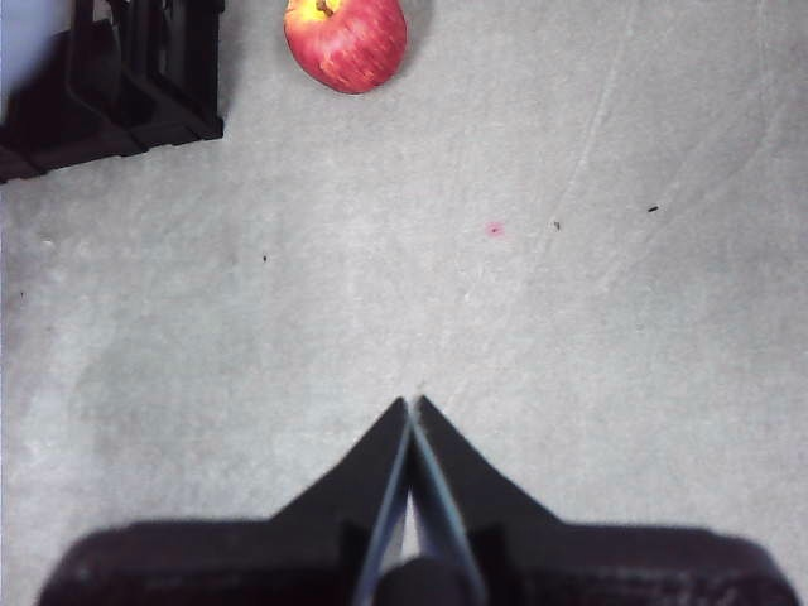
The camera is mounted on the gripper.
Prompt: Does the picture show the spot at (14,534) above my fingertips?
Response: No.

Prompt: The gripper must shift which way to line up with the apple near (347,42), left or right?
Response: Left, no doubt.

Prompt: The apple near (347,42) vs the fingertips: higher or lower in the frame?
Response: The apple near (347,42) is higher in the frame.

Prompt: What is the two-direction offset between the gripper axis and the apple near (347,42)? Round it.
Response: Move 2 inches left and 4 inches up.

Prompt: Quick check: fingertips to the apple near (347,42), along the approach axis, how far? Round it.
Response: 10 inches forward.

